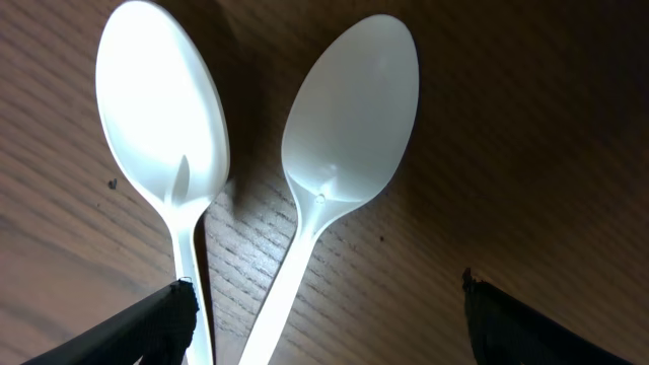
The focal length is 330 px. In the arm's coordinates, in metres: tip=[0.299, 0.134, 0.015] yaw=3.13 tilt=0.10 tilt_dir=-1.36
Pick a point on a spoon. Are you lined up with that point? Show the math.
Spoon: pixel (350, 122)
Spot straight below the gripper: (326, 246)
Gap right in the picture ≈ 0.006 m
Gap up in the picture ≈ 0.047 m
Picture right, in the arm's axes = (cos(yaw), sin(yaw)) = (cos(3.13), sin(3.13)) = (-1.000, 0.012)
Picture up, in the arm's axes = (-sin(yaw), cos(yaw)) = (-0.012, -1.000)
Move = gap right · picture right + gap up · picture up = 0.006 · (-1.000, 0.012) + 0.047 · (-0.012, -1.000) = (-0.007, -0.047) m
Goal = tip + move = (0.299, 0.134) + (-0.007, -0.047) = (0.292, 0.087) m
Length of the move = √((-0.007)² + (-0.047)²) = 0.048 m
Lined up (within 0.02 m)? 0.048 ≥ 0.02, so no
